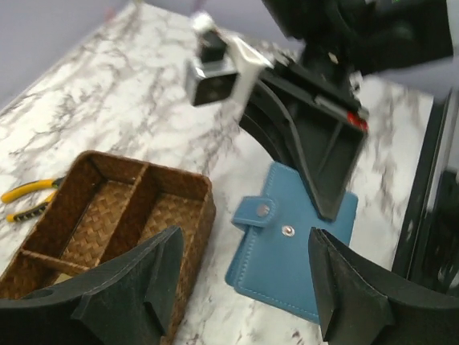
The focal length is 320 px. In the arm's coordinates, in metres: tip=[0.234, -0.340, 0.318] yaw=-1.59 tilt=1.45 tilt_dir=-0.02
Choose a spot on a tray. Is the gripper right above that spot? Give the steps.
Tray: at (113, 201)
Where the gripper would land: (244, 276)
Error right in the picture ≈ -0.202 m
Error up in the picture ≈ 0.187 m
Picture right, in the arm's axes = (cos(yaw), sin(yaw)) = (cos(-1.59), sin(-1.59)) = (-0.019, -1.000)
Picture up, in the arm's axes = (-sin(yaw), cos(yaw)) = (1.000, -0.019)
Move = error right × picture right + error up × picture up = -0.202 × (-0.019, -1.000) + 0.187 × (1.000, -0.019) = (0.191, 0.198) m
Goal = tip + move = (0.234, -0.340) + (0.191, 0.198) = (0.425, -0.142) m
Length of the move = √(0.191² + 0.198²) = 0.275 m
Lined up (within 0.02 m)? 0.275 ≥ 0.02, so no
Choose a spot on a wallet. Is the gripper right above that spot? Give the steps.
Wallet: at (270, 265)
Where the gripper would land: (244, 276)
Error right in the picture ≈ 0.017 m
Error up in the picture ≈ 0.008 m
Picture right, in the arm's axes = (cos(yaw), sin(yaw)) = (cos(-1.59), sin(-1.59)) = (-0.019, -1.000)
Picture up, in the arm's axes = (-sin(yaw), cos(yaw)) = (1.000, -0.019)
Move = error right × picture right + error up × picture up = 0.017 × (-0.019, -1.000) + 0.008 × (1.000, -0.019) = (0.008, -0.017) m
Goal = tip + move = (0.234, -0.340) + (0.008, -0.017) = (0.242, -0.357) m
Length of the move = √(0.008² + (-0.017)²) = 0.019 m
Lined up (within 0.02 m)? 0.019 < 0.02, so yes
